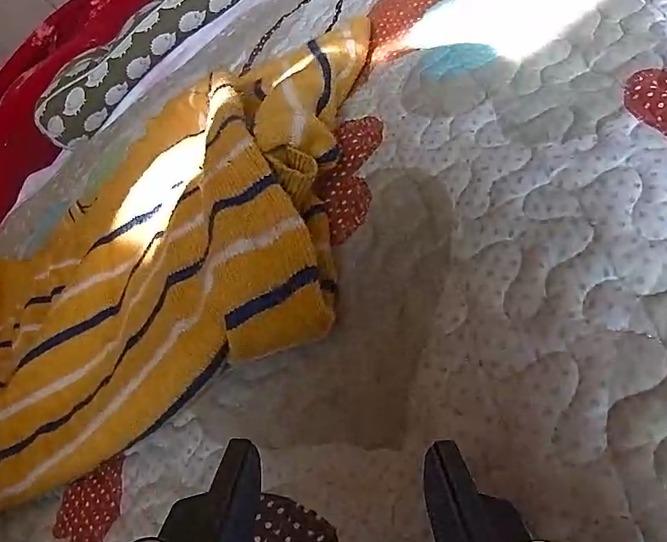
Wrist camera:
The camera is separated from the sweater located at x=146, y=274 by 218 mm.
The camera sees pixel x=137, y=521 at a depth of 182 mm.
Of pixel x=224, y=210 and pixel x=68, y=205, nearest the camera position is pixel x=224, y=210.
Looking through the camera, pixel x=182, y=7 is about 642 mm away.
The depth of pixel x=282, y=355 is 192 mm.
